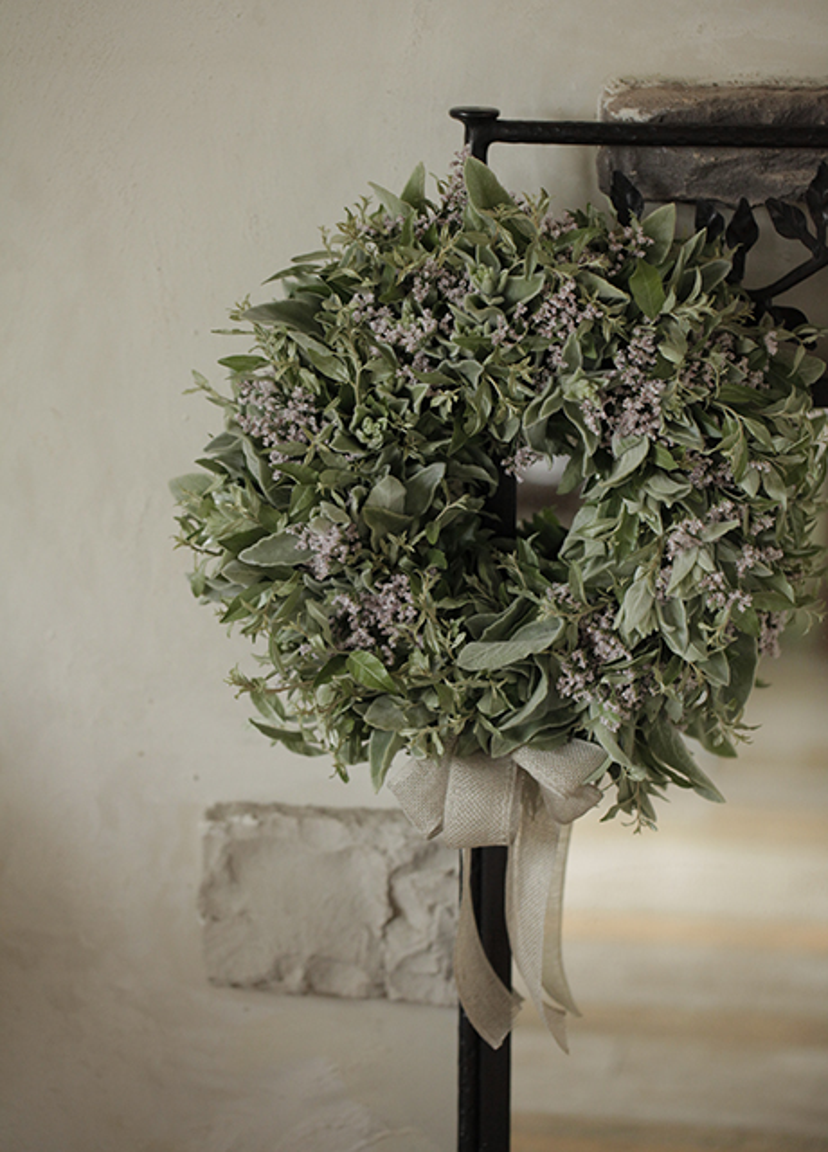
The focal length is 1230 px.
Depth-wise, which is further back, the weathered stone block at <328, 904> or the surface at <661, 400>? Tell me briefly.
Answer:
The weathered stone block at <328, 904>, by depth.
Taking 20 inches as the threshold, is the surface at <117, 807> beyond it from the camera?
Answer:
yes
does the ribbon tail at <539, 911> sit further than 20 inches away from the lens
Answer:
yes
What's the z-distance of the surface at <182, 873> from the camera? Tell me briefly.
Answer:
32 inches, roughly.
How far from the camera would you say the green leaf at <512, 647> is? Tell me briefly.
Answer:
I'd say 24 inches.
